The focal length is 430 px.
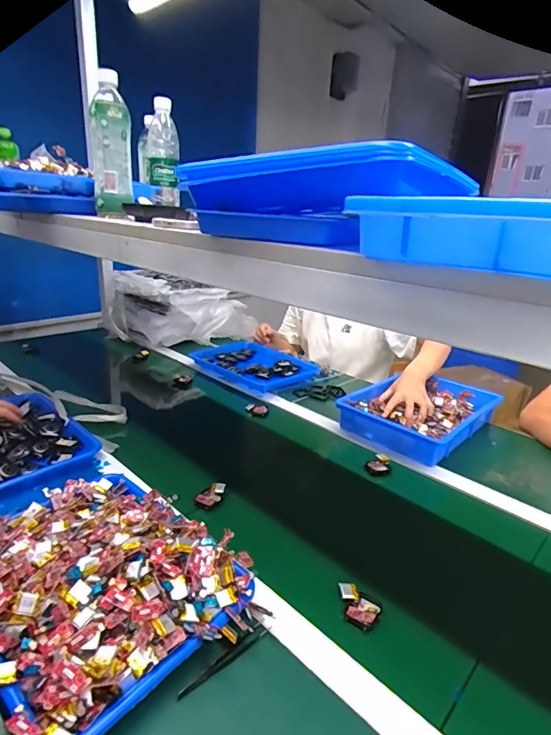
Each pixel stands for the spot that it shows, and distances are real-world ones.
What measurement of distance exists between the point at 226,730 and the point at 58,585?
0.709 ft

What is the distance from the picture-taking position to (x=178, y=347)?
1400 mm

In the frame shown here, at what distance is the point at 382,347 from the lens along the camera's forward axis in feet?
4.238

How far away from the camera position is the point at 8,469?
0.691 meters

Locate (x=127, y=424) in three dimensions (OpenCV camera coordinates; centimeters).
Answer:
(-31.2, 12.0, 91.0)

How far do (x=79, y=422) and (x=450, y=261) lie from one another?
0.800 m

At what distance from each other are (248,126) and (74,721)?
2234 millimetres

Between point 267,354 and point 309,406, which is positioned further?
point 267,354

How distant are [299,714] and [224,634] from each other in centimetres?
10.1

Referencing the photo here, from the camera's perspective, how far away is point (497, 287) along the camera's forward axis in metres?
0.282

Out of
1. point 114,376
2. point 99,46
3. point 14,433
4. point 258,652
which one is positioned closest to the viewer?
point 258,652

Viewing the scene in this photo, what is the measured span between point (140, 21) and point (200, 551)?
145.8cm

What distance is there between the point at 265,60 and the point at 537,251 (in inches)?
90.66

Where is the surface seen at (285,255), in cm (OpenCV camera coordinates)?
(0.9, -10.6, 40.9)

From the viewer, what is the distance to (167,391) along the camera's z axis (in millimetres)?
1370

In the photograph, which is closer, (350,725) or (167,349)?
(350,725)

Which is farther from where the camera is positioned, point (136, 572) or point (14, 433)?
point (14, 433)

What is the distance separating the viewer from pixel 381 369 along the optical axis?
133.3 cm

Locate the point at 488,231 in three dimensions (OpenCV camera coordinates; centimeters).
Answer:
(13.4, -8.6, 27.1)

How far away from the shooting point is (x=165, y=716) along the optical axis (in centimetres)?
40.3

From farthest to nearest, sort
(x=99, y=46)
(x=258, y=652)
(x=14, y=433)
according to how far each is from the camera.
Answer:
(x=99, y=46), (x=14, y=433), (x=258, y=652)

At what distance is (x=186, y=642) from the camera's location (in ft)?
1.410

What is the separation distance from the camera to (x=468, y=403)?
1.030m
